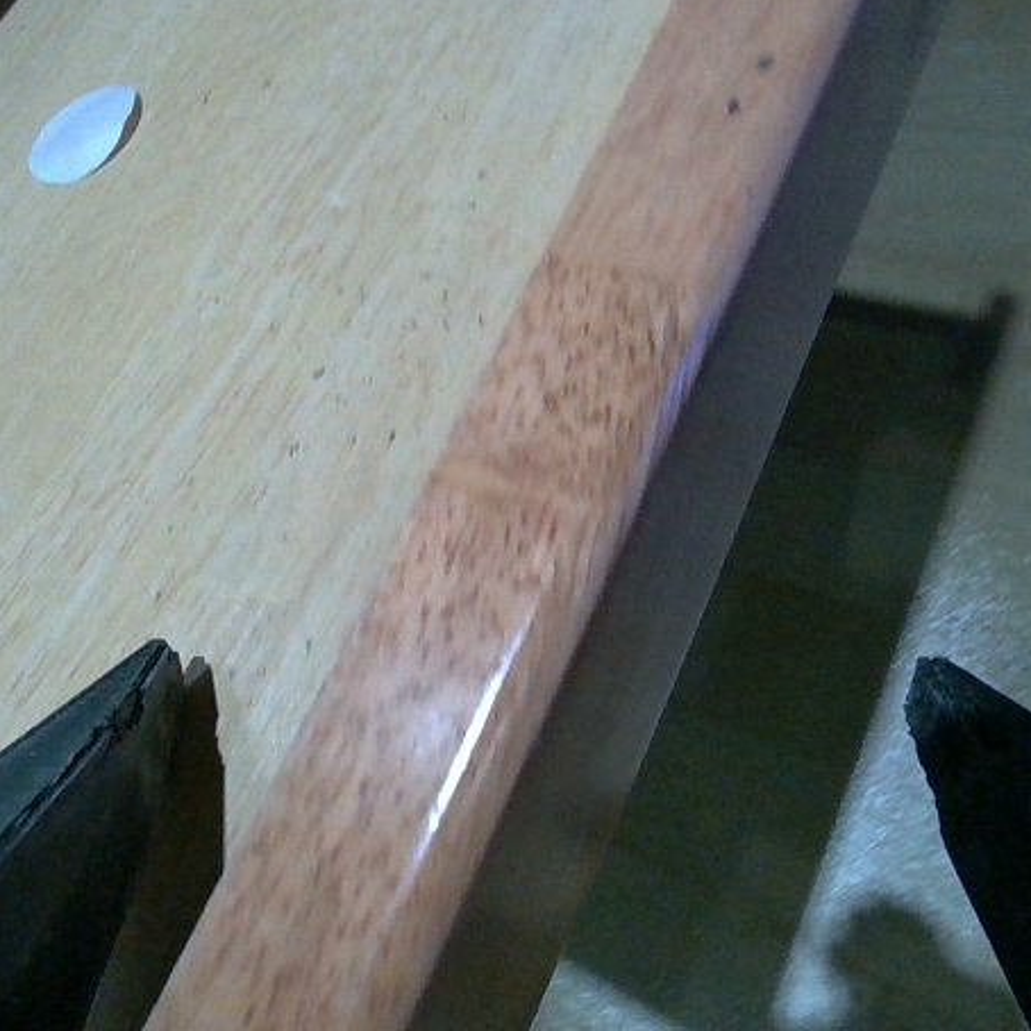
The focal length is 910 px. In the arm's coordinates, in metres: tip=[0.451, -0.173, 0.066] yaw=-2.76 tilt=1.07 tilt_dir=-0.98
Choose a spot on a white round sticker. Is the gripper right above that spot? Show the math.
White round sticker: pixel (85, 135)
Going straight down, the gripper lands at: (546, 689)
Offset right in the picture ≈ -0.078 m
Offset up in the picture ≈ 0.104 m
Picture right, in the arm's axes = (cos(yaw), sin(yaw)) = (cos(-2.76), sin(-2.76)) = (-0.928, -0.372)
Picture up, in the arm's axes = (-sin(yaw), cos(yaw)) = (0.372, -0.928)
Move = offset right * picture right + offset up * picture up = -0.078 * (-0.928, -0.372) + 0.104 * (0.372, -0.928) = (0.111, -0.067) m
Target = tip + move = (0.451, -0.173) + (0.111, -0.067) = (0.562, -0.240) m
Distance to move = sqrt(0.111^2 + (-0.067)^2) = 0.130 m
Lined up (within 0.02 m)? 0.130 >= 0.02, so no
